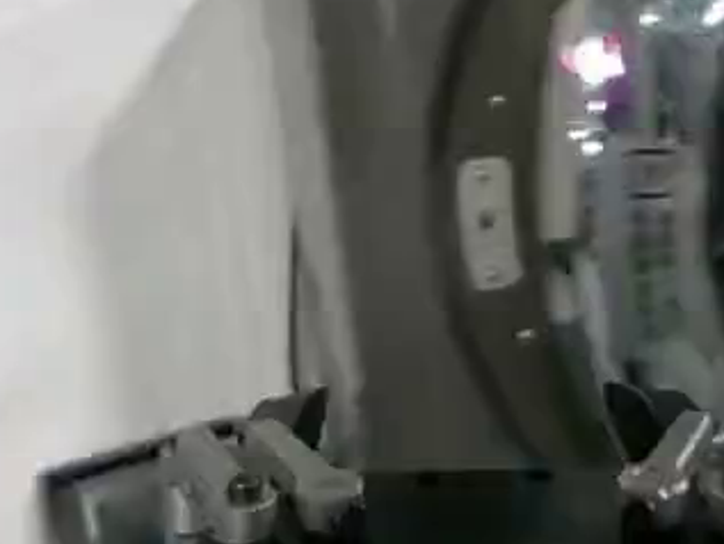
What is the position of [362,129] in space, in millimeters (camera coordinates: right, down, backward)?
(1, -91, -479)

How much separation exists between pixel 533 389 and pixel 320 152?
0.698ft

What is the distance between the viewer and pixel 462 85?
0.467 metres

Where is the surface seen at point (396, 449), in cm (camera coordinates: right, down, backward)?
(2.5, 12.1, -52.6)

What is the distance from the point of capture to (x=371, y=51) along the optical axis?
0.464 meters

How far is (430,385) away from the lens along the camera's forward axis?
1.685 feet

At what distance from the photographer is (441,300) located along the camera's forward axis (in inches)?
19.65

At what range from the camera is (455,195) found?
482mm

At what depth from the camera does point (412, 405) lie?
0.518m

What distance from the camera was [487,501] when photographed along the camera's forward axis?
14.7 cm

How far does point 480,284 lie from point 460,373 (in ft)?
0.208

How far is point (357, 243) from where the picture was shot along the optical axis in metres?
0.499

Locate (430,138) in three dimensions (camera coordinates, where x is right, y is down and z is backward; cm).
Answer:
(4.4, -8.5, -47.3)

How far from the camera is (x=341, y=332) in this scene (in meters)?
0.524
